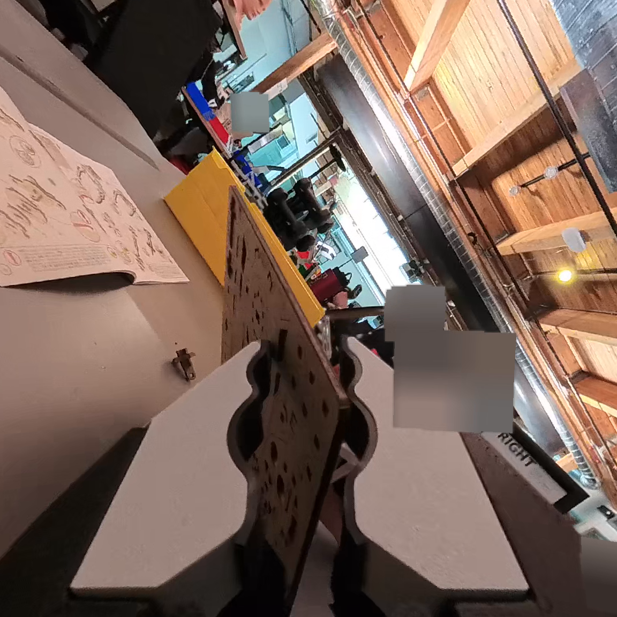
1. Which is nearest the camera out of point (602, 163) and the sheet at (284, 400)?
The closer one is the sheet at (284, 400).
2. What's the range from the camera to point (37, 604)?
Point (37, 604) sits about 0.055 metres away.
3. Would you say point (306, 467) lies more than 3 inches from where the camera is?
yes
